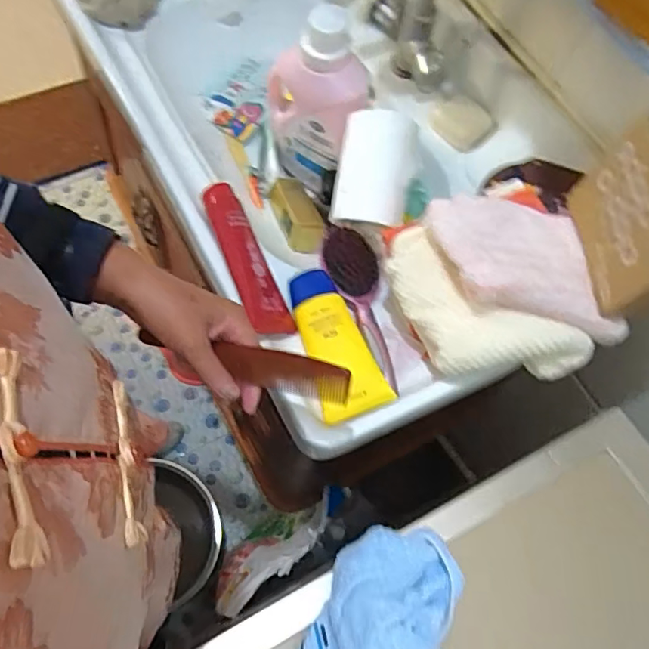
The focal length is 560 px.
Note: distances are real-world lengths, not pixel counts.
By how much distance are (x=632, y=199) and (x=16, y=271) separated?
55.4 centimetres

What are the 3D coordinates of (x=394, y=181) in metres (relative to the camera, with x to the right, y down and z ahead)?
(0.086, -0.181, 0.761)

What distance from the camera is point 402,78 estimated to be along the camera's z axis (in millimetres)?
856

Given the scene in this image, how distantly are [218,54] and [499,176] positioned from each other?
19.60 inches

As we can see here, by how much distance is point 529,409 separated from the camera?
47.92 inches

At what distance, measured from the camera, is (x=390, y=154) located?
0.73 meters

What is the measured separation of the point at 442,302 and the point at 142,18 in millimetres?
622

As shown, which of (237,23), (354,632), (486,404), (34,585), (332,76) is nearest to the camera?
(34,585)

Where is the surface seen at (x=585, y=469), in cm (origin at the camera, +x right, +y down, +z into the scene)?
(25.5, 14.6, 57.5)

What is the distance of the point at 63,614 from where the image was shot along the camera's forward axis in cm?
20.1

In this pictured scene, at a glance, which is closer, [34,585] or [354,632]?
[34,585]

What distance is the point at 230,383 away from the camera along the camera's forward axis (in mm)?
460

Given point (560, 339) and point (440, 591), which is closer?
point (440, 591)

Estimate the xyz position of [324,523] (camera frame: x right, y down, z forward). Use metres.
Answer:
(-0.003, 0.336, 0.922)

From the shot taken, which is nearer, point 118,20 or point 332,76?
point 332,76

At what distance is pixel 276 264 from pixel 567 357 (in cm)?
34.0

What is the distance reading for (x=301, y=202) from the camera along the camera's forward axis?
0.80m

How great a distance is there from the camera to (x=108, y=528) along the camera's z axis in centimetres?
24.2

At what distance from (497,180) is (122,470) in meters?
0.64

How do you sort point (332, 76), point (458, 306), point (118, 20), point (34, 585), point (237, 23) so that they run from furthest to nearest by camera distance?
1. point (237, 23)
2. point (118, 20)
3. point (332, 76)
4. point (458, 306)
5. point (34, 585)

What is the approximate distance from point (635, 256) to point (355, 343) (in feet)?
0.91

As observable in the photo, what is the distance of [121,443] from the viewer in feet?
0.90

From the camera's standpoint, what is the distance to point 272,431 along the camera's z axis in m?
0.98
